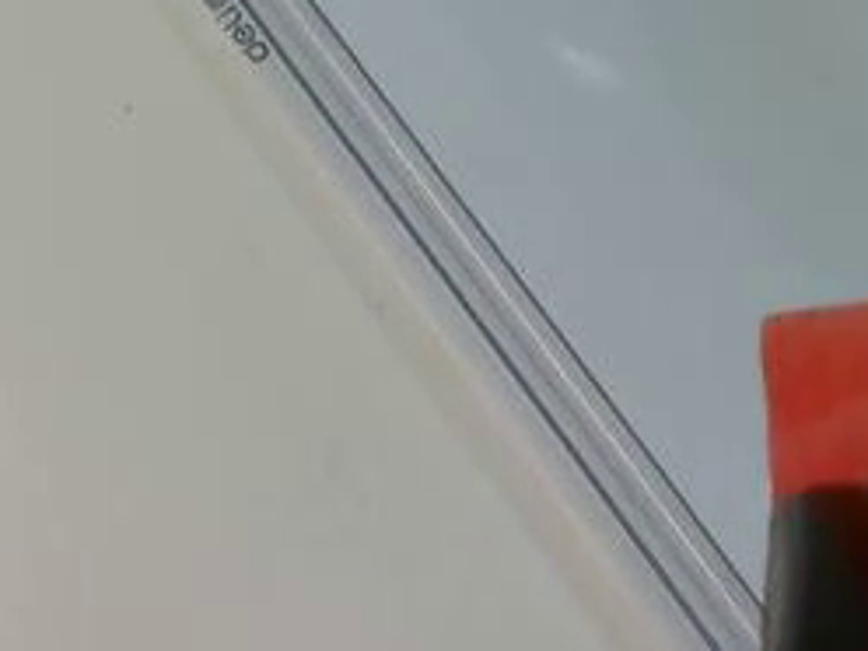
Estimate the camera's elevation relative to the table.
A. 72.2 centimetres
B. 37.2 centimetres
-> B. 37.2 centimetres
